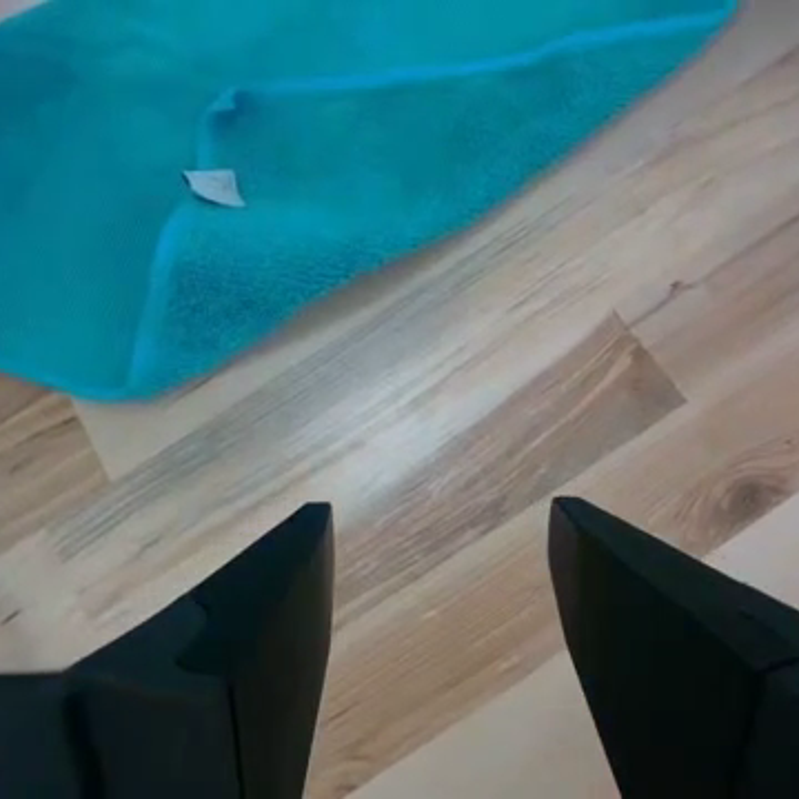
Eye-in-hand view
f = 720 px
Prompt: how far ahead of the gripper tips is the small white tag seen at (214, 189) along its axis
Use centimeters. Roughly is fine. Return JSON.
Response: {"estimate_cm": 18}

Prompt: which direction should the robot hand go, and how much, to face the small white tag seen at (214, 189) straight on
Use centimeters. Roughly is fine. Return JSON. Use signs: + is left and up.
Response: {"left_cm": 7, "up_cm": 4}

